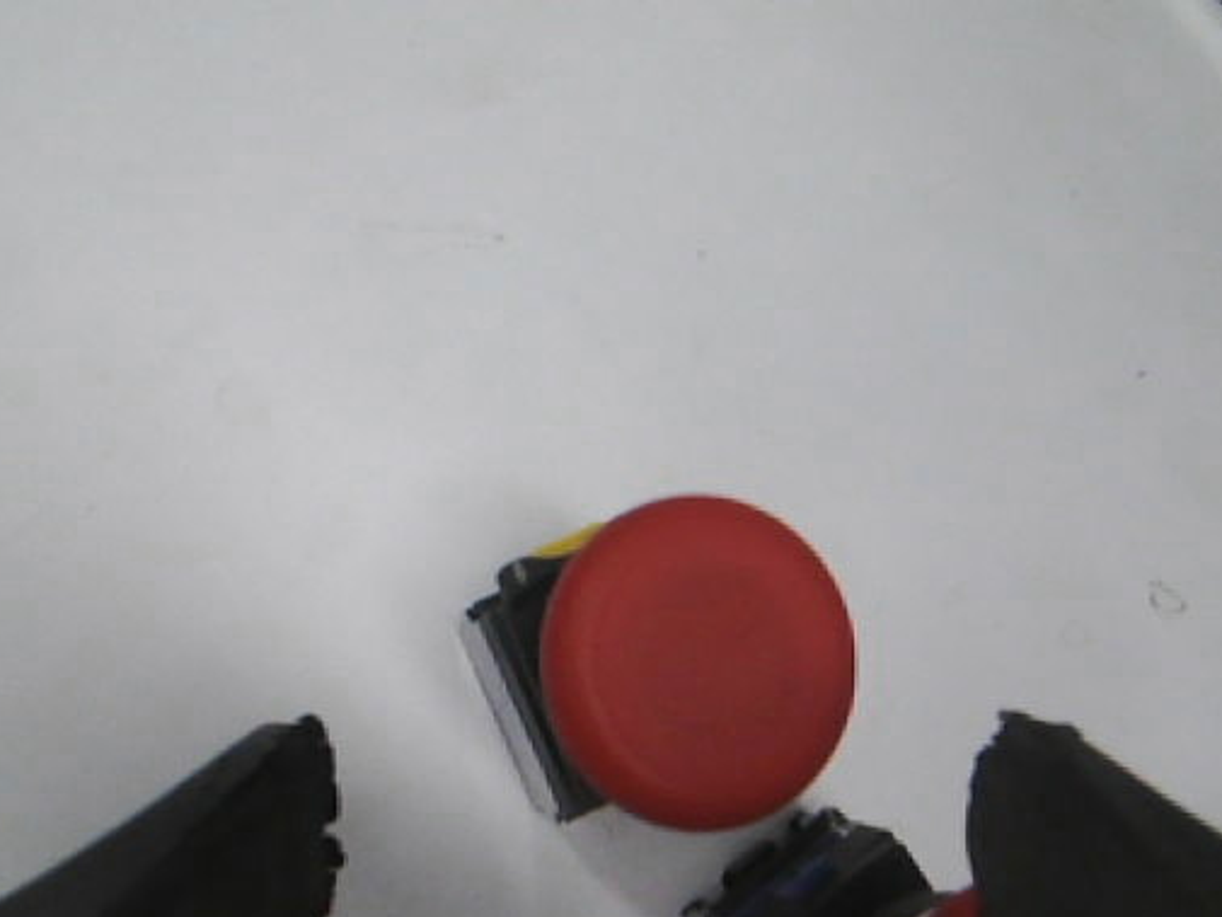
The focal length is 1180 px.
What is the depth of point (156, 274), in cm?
20.0
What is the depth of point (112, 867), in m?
0.09
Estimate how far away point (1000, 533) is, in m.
0.24
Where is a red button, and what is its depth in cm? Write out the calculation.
Location: (698, 659)
Edges: (698, 497), (698, 828)
Size in the image = 828 - 497 = 331 px
Real size ≈ 3.9 cm
Distance = focal length * real size / size in the image = 1180 * 3.9 / 331 = 13.9 cm
